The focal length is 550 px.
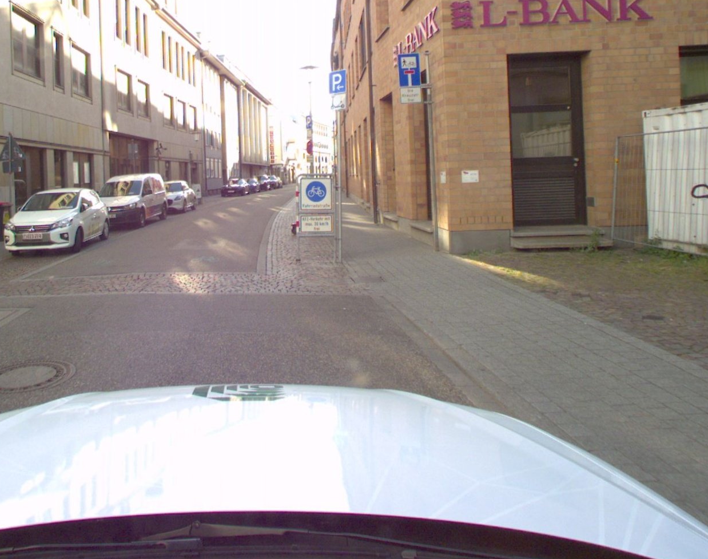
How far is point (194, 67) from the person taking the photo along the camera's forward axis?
130 ft

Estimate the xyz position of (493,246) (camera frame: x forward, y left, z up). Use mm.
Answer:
(10914, -2399, 660)

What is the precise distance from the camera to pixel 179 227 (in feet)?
54.6

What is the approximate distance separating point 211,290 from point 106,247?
600 cm

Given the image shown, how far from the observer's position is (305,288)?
25.8ft

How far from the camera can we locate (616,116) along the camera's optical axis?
10.9m

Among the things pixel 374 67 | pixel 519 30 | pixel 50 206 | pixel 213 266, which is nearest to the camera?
pixel 213 266

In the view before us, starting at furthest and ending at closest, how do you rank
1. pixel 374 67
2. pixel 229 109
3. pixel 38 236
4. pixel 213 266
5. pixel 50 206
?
pixel 229 109, pixel 374 67, pixel 50 206, pixel 38 236, pixel 213 266

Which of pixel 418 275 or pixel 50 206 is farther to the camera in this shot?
pixel 50 206

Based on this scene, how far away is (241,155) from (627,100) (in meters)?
52.0

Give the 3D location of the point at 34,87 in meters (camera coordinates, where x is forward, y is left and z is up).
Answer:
(15.87, 10.46, 6.05)

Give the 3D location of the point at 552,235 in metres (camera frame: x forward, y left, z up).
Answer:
(11.04, -3.42, 0.86)

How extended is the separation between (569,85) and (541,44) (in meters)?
1.09

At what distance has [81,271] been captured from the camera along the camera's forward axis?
9080 millimetres

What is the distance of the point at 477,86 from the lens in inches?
408

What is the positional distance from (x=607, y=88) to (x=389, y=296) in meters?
6.21

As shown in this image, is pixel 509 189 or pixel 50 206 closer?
pixel 509 189

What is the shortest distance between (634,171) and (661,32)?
2501 millimetres

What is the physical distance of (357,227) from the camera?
52.7 feet

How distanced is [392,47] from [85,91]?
46.8 ft

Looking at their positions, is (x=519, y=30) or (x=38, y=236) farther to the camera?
(x=38, y=236)

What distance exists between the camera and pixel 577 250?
1082 centimetres

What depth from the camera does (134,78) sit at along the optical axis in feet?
86.4
